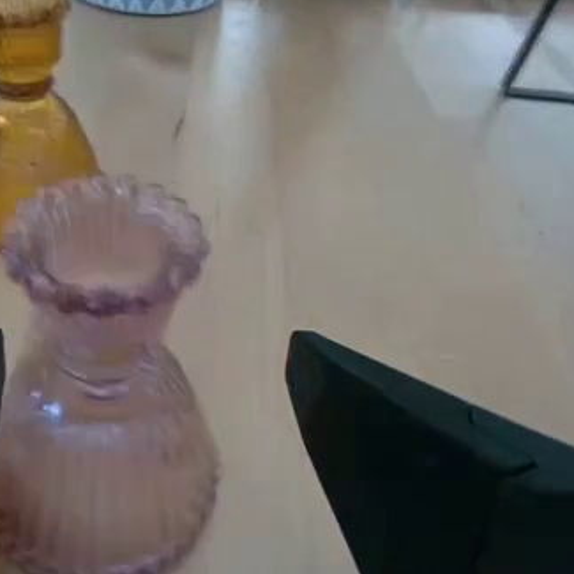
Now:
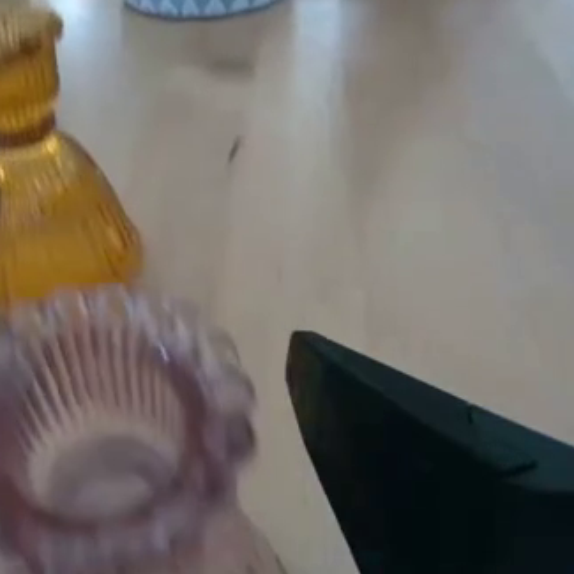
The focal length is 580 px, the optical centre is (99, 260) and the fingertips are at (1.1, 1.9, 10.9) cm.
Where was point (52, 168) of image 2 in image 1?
[45, 122]
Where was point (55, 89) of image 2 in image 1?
[58, 55]
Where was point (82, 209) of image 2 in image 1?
[66, 159]
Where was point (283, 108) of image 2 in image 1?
[216, 97]
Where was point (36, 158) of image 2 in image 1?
[33, 111]
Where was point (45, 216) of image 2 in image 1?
[35, 160]
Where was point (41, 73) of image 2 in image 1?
[52, 40]
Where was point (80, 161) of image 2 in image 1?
[68, 119]
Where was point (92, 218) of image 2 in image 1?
[75, 167]
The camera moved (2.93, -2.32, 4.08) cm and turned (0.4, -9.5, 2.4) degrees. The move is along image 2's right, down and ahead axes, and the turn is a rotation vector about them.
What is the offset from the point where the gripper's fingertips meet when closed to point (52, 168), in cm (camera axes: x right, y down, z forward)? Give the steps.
In image 1: (45, 122)
Lens distortion: small
Without the rotation = (45, 122) rotated by (-0.4, 9.5, -2.4) degrees = (136, 127)
Shift in x = 136 - 52 = 84 px
Pixels from centre = 136 - 99 = 37 px
Depth = (focal length * move right - pixels from centre * move ahead) / shift = (580 * 2.93 - 37 * 4.08) / 84 = (1699.4 - 150.96) / 84 = 1548.44 / 84 = 18.4 cm
Right of the camera = (x - centre x) * depth / focal length = (52 - 99) * 18.4 / 580 = -1.5 cm
Down from the camera = (y - centre y) * depth / focal length = (168 - 260) * 18.4 / 580 = -2.9 cm
From the fingertips = (right, down, depth) - fingertips = (-1.5, -2.9, 18.4) - (1.1, 1.9, 10.9) = (-2.6, -4.8, 7.5) cm
Would the fingertips close on that exact spot? no
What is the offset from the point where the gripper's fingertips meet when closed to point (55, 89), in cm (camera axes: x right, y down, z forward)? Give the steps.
In image 1: (58, 55)
Lens distortion: small
Without the rotation = (58, 55) rotated by (-0.4, 9.5, -2.4) degrees = (146, 59)
Shift in x = 146 - 55 = 91 px
Pixels from centre = 146 - 99 = 47 px
Depth = (focal length * move right - pixels from centre * move ahead) / shift = (580 * 2.93 - 47 * 4.08) / 91 = (1699.4 - 191.76) / 91 = 1507.64 / 91 = 16.6 cm
Right of the camera = (x - centre x) * depth / focal length = (55 - 99) * 16.6 / 580 = -1.3 cm
Down from the camera = (y - centre y) * depth / focal length = (89 - 260) * 16.6 / 580 = -4.9 cm
From the fingertips = (right, down, depth) - fingertips = (-1.3, -4.9, 16.6) - (1.1, 1.9, 10.9) = (-2.4, -6.8, 5.7) cm
Would the fingertips close on that exact spot? no
